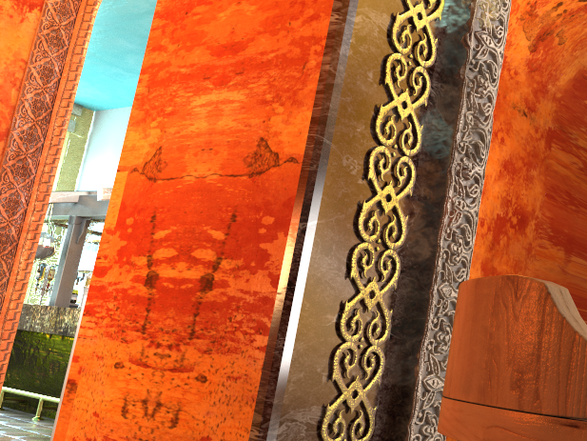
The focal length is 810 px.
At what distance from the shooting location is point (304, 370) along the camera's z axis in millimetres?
2653

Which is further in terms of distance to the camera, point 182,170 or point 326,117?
point 182,170

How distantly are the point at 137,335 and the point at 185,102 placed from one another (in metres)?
0.87

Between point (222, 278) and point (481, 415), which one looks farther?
point (222, 278)

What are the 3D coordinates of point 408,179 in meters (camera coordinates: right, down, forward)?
(0.41, -0.15, 2.97)

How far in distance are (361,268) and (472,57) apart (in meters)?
0.95

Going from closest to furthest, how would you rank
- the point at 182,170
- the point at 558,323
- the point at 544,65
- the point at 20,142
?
1. the point at 558,323
2. the point at 182,170
3. the point at 20,142
4. the point at 544,65

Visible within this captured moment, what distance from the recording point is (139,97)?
11.6 ft

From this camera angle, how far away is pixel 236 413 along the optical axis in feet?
8.71

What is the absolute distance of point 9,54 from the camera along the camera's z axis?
5.46 meters

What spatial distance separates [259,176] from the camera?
2.86 m

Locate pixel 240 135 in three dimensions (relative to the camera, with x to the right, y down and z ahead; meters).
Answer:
(-0.18, -0.29, 2.99)

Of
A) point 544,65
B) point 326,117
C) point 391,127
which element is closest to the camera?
point 326,117

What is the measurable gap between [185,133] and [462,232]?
43.0 inches

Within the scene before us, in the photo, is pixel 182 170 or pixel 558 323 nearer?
pixel 558 323

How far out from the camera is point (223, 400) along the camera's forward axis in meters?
2.71

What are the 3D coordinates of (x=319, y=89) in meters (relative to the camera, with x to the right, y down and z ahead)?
(0.08, -0.43, 2.75)

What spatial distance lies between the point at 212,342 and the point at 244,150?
653 millimetres

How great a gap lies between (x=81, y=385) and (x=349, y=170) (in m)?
1.31

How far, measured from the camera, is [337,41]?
9.06ft

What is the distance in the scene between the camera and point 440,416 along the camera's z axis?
1121 mm

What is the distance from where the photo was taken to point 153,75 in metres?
3.49

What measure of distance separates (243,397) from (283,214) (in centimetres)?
58
